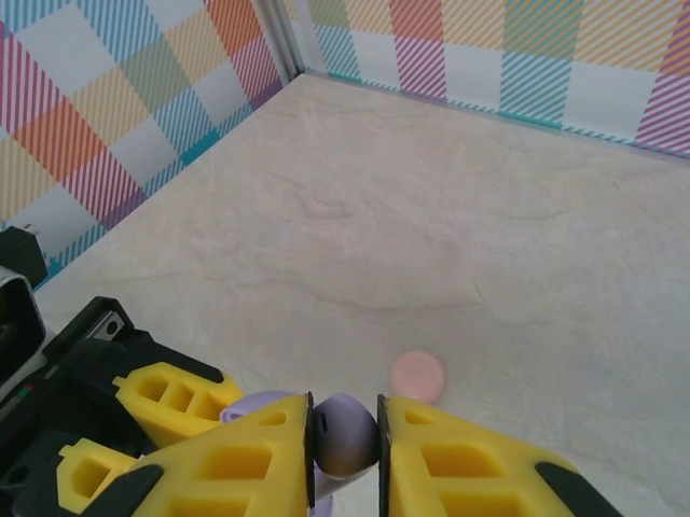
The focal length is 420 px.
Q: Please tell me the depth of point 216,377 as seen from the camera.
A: Around 16.7 cm
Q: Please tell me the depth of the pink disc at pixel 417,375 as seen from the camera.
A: Around 37.4 cm
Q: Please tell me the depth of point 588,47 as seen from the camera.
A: Around 47.1 cm
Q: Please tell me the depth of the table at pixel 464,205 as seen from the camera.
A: Around 50.3 cm
